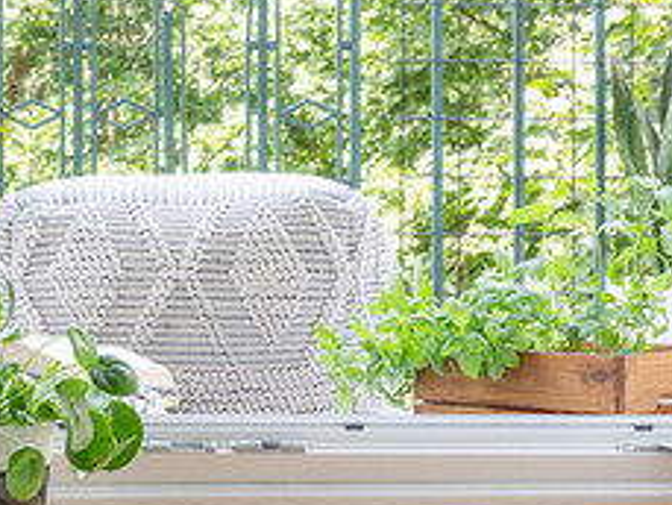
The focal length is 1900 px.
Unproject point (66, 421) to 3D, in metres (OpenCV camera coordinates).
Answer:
(-0.31, 0.20, 2.18)

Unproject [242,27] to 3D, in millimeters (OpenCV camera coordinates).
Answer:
(-302, -722, 6123)

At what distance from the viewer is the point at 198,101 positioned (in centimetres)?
627

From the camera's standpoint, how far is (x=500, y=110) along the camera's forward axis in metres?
6.13

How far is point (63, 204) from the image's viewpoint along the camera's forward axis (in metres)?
3.45

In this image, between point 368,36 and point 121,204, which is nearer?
point 121,204

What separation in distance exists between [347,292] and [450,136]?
2.65 m

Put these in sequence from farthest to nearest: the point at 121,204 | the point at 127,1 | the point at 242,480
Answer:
the point at 127,1 > the point at 121,204 > the point at 242,480

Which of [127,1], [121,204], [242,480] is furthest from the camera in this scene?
[127,1]

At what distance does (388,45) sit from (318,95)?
341 mm

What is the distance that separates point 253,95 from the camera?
21.0 ft

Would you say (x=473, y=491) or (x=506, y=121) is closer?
(x=473, y=491)

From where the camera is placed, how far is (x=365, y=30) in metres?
6.50

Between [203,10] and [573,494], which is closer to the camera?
[573,494]

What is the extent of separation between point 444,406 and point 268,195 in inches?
21.2

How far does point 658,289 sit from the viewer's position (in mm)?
3757

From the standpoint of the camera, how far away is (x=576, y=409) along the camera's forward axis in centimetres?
358

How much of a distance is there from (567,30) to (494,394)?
264 cm

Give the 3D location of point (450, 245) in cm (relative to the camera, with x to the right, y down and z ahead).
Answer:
(36, -2, 615)

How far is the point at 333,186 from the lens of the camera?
3.56 m

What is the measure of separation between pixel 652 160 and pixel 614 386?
102cm

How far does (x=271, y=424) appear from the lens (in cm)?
279

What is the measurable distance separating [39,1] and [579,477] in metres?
4.03
